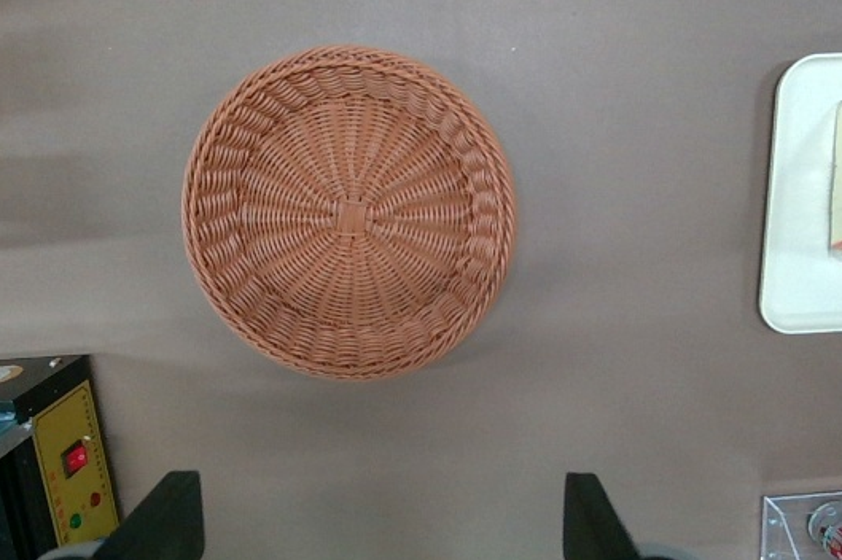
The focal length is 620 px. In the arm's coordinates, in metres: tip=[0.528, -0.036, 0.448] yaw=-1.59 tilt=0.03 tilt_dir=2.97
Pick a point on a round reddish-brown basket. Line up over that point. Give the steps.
Round reddish-brown basket: pixel (350, 196)
Spot straight below the gripper: (420, 251)
Gap right in the picture ≈ -0.065 m
Gap up in the picture ≈ 0.053 m
Picture right, in the arm's axes = (cos(yaw), sin(yaw)) = (cos(-1.59), sin(-1.59)) = (-0.019, -1.000)
Picture up, in the arm's axes = (-sin(yaw), cos(yaw)) = (1.000, -0.019)
Move = gap right × picture right + gap up × picture up = -0.065 × (-0.019, -1.000) + 0.053 × (1.000, -0.019) = (0.054, 0.064) m
New position = tip + move = (0.528, -0.036) + (0.054, 0.064) = (0.582, 0.028) m
Length of the move = √(0.054² + 0.064²) = 0.084 m
Lined up to begin with (within 0.02 m)? 0.084 ≥ 0.02, so no
